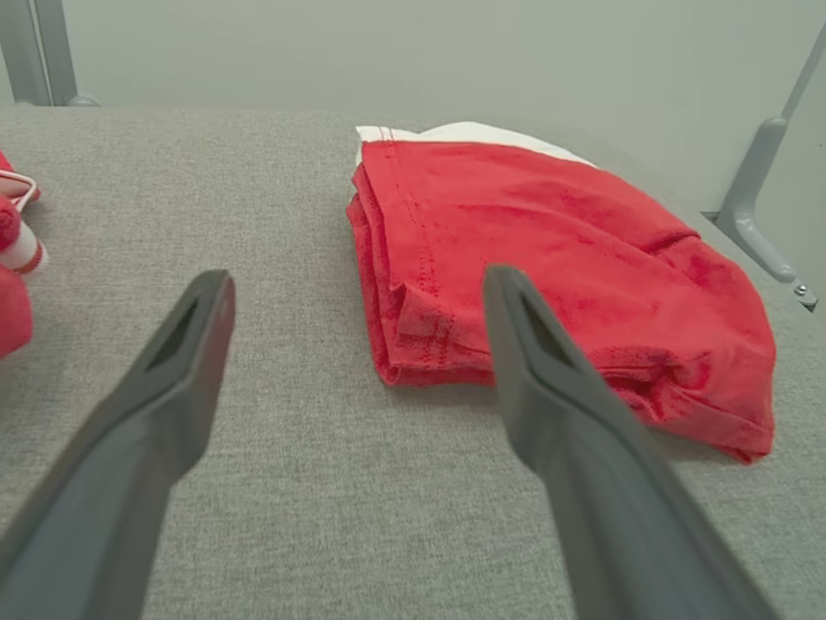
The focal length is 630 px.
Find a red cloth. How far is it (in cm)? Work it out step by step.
Location: (463, 209)
Edge pixels: (354, 244), (772, 335)
Size in pixels = √((772 − 354)² + (335 − 244)²) = 428 px
Physical size ≈ 15.9 cm
Distance from the camera = focal length × physical size ÷ size in pixels = 630 × 15.9 ÷ 428 = 23.4 cm
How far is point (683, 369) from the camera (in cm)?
20.5
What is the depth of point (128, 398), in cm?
8.1
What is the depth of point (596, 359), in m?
0.212
